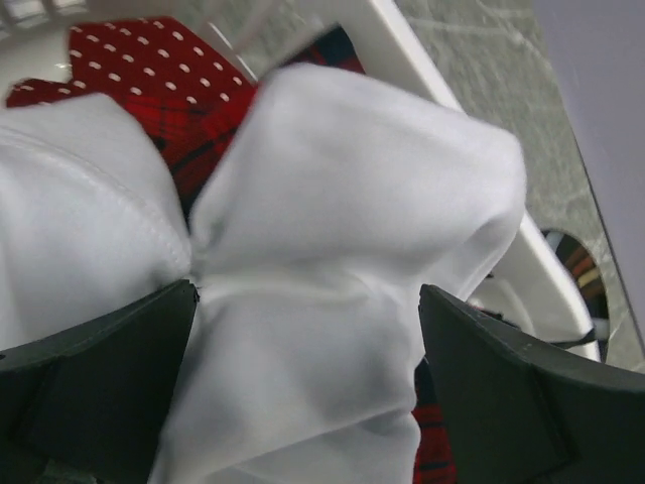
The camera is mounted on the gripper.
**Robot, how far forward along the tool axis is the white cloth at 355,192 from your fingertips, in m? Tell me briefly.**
About 0.019m along the axis.

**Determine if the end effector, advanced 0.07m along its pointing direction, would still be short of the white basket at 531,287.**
no

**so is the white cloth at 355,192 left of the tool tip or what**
no

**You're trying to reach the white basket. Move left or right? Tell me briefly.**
The white basket? right.

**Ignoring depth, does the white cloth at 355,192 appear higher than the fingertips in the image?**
Yes.

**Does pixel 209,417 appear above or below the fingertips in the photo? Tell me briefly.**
Pixel 209,417 appears below the fingertips in the photo.

